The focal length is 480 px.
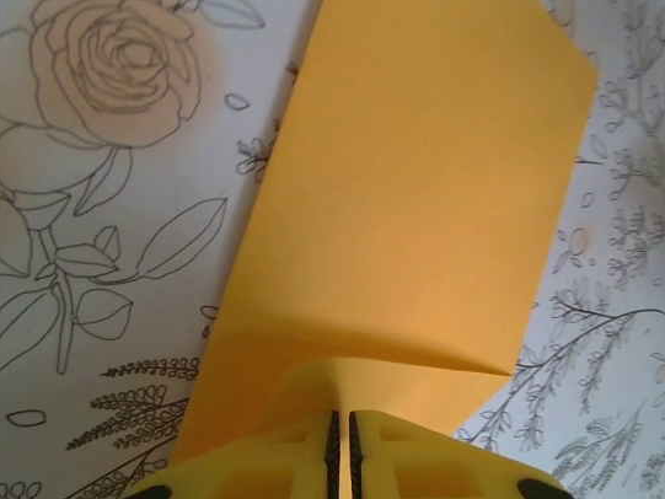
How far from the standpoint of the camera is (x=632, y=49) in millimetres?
155

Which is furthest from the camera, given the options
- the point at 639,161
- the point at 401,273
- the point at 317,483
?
the point at 639,161

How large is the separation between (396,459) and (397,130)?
70 millimetres

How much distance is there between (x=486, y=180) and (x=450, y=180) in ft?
0.043

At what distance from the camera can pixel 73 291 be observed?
8.1cm

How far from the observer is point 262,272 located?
96mm

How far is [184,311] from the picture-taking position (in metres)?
0.091

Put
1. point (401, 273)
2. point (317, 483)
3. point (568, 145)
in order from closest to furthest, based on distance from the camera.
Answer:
point (317, 483), point (401, 273), point (568, 145)

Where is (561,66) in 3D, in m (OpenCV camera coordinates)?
(0.066, -0.053, 0.137)

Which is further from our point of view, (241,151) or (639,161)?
(639,161)

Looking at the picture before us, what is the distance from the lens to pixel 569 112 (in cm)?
14.2

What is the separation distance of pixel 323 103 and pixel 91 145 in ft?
0.147

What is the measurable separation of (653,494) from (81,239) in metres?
0.250

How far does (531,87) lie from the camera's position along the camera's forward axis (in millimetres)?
131

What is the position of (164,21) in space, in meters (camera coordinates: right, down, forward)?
(-0.029, -0.039, 0.083)

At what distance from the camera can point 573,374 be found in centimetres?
16.2

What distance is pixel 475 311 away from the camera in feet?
0.428

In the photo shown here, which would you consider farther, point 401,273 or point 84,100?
point 401,273

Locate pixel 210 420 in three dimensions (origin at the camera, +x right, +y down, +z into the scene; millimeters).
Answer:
(-24, 34, 95)

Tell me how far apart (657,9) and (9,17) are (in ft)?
0.612

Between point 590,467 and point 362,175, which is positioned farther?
point 590,467

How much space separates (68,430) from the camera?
0.083 meters

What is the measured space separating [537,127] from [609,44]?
43 mm
